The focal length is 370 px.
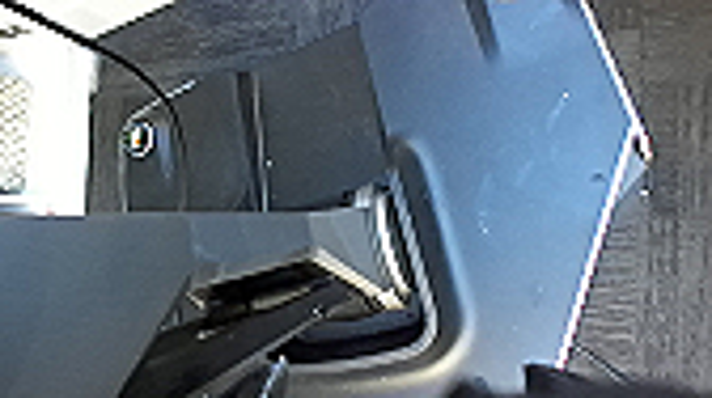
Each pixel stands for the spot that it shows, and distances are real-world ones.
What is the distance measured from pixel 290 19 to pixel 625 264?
74.4 centimetres

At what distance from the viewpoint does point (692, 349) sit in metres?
0.521

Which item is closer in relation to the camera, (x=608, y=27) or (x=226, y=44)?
(x=608, y=27)

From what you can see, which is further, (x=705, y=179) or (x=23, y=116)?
(x=23, y=116)

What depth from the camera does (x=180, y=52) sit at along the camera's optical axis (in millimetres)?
849

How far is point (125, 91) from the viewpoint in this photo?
83.9 cm

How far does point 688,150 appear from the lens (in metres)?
0.531

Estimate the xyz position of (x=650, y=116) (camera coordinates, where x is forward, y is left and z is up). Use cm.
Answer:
(55.3, -45.9, 13.0)

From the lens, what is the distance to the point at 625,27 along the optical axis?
22.50 inches

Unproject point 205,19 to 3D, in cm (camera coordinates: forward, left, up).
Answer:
(82.5, 31.4, 41.1)

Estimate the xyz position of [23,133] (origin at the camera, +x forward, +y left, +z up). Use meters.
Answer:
(0.776, 0.682, 0.146)

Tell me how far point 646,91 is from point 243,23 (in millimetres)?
749

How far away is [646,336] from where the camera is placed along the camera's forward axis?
21.35 inches

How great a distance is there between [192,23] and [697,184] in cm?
98.4

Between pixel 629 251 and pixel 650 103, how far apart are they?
0.743 ft

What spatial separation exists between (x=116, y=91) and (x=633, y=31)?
1.013m

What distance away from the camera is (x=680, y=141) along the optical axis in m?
0.535

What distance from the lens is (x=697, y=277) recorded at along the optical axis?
51.8cm

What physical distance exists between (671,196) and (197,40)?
3.069 feet

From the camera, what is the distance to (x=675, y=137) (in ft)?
1.766

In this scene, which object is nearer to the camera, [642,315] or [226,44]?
[642,315]
